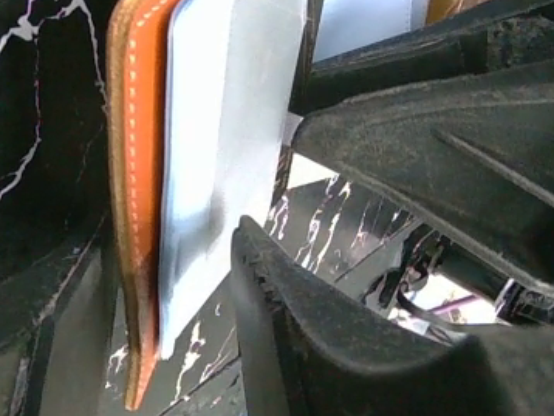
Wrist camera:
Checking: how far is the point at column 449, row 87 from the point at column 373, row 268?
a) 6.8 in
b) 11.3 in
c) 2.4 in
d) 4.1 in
b) 11.3 in
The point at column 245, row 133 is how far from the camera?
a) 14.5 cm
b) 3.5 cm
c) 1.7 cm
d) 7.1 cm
a) 14.5 cm
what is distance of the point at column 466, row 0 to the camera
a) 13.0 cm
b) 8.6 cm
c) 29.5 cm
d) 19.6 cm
c) 29.5 cm
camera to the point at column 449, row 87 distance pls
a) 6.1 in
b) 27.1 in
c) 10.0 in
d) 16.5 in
a) 6.1 in
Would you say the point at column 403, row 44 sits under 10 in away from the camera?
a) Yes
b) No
a) Yes
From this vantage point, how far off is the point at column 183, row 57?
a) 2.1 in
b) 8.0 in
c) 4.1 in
c) 4.1 in
